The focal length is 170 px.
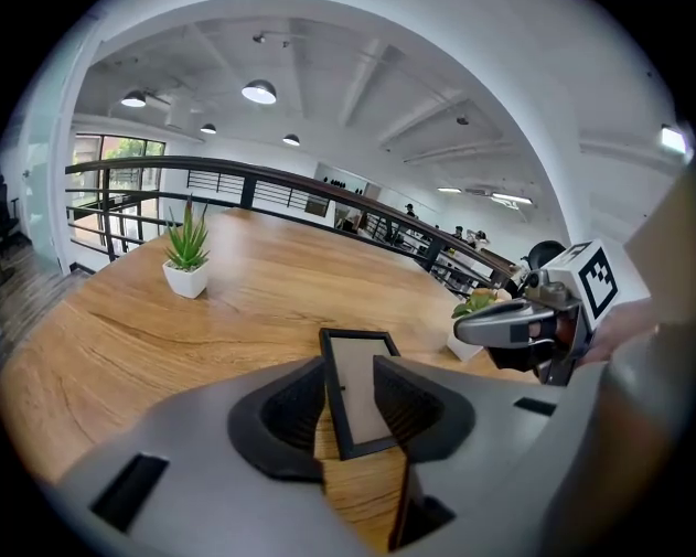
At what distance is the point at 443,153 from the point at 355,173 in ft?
9.058

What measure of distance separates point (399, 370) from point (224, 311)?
0.737 ft

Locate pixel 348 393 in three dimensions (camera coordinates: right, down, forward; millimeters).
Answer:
(0, 120, 153)

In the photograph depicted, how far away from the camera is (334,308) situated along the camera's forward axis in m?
0.291

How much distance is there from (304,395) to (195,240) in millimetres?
228

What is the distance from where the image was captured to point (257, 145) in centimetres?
398.6

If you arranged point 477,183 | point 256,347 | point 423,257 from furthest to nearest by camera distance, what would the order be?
point 477,183, point 423,257, point 256,347

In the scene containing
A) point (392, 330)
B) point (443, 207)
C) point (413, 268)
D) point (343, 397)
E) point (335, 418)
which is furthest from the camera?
point (443, 207)

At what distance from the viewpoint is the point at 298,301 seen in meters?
0.271

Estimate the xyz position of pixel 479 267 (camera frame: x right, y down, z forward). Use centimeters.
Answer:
(202.8, -16.6, 217.0)

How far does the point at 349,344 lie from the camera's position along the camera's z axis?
0.216m

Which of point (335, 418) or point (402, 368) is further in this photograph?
point (335, 418)

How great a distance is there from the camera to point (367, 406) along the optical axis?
146mm

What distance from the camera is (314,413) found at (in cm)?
7.8

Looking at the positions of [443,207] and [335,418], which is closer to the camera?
[335,418]

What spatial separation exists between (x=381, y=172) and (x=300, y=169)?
2.668 metres

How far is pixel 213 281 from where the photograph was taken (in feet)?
0.748

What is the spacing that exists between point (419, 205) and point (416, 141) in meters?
2.267

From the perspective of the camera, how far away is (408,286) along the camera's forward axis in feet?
1.722

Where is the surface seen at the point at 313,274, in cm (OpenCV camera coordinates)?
(-7.8, -1.0, 37.4)

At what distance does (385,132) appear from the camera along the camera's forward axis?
3748 mm

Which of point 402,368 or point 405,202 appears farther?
point 405,202

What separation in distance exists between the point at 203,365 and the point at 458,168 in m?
6.062
